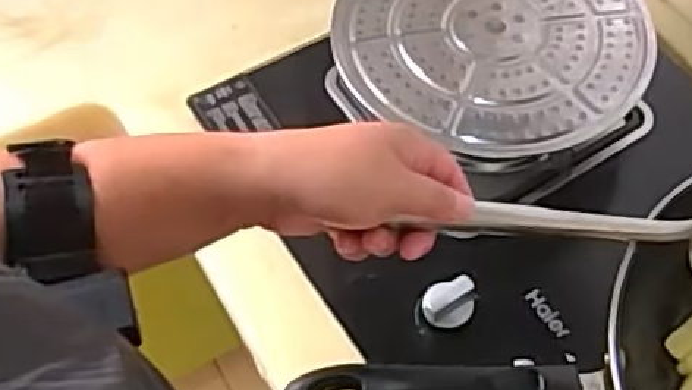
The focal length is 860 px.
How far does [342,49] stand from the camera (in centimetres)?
73.8

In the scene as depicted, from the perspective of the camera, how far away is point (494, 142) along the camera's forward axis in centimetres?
67.0

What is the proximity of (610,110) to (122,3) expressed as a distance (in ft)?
1.666

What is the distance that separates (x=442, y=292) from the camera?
661 mm

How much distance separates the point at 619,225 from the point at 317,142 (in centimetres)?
20.6

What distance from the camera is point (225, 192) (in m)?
0.426

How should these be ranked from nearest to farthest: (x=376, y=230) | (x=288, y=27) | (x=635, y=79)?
(x=376, y=230), (x=635, y=79), (x=288, y=27)

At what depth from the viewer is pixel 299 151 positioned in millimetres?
427

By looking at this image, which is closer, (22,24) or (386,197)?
(386,197)

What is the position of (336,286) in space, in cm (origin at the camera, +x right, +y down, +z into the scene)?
(-0.7, 7.5, 71.4)

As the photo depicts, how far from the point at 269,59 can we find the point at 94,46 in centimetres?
17.0

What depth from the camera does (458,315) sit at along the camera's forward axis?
26.22 inches

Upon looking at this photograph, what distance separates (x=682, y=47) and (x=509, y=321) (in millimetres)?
360

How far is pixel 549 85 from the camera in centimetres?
69.3

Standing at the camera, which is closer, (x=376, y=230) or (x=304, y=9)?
(x=376, y=230)

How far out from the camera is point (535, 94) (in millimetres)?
687

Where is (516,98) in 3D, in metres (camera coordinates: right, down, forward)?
(0.138, -0.078, 0.686)

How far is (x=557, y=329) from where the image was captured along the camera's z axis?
671 millimetres

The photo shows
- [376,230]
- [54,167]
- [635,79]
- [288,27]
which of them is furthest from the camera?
[288,27]

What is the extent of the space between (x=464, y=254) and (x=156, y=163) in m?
0.352

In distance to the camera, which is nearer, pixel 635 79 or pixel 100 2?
pixel 635 79

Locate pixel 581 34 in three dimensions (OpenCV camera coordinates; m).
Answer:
(0.203, -0.139, 0.726)
